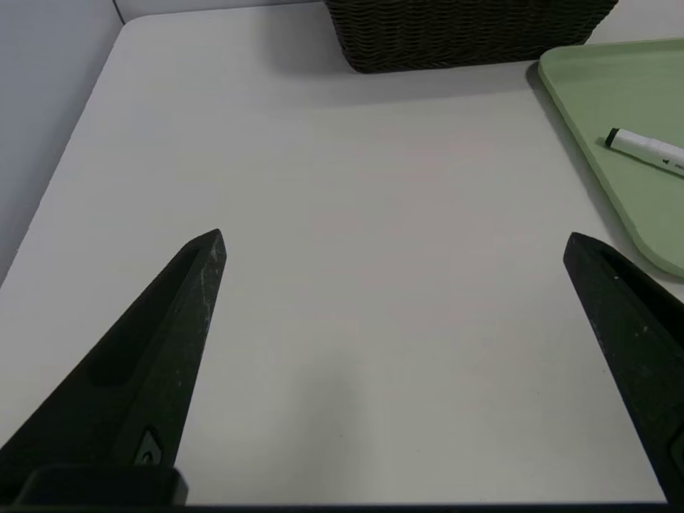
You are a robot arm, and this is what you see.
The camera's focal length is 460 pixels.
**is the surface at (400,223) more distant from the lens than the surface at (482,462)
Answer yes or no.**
Yes.

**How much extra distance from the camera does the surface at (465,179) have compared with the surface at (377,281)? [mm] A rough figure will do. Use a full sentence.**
Seen from the camera, the surface at (465,179) lies further off than the surface at (377,281) by about 51 mm.

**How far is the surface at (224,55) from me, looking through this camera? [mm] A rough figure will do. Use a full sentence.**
The surface at (224,55) is at a depth of 479 mm.

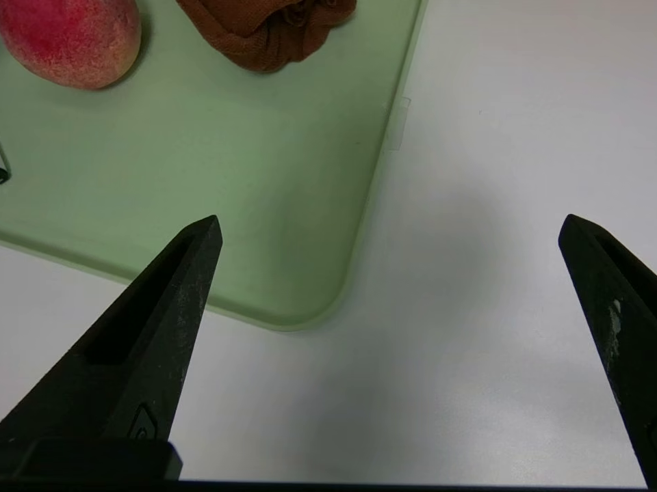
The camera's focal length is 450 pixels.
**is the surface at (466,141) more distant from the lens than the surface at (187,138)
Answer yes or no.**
No.

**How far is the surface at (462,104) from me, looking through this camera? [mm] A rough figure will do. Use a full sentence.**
The surface at (462,104) is at a depth of 236 mm.

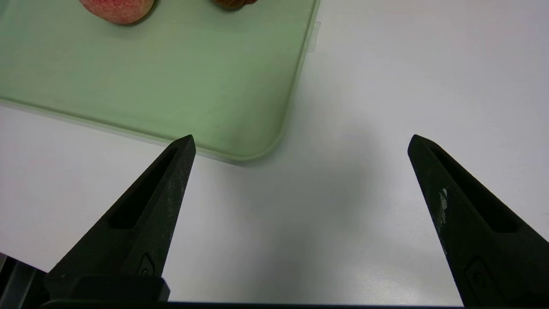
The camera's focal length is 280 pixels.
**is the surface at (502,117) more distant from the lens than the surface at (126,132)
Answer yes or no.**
No.

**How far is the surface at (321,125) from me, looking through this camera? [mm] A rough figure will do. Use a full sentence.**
The surface at (321,125) is at a depth of 229 mm.

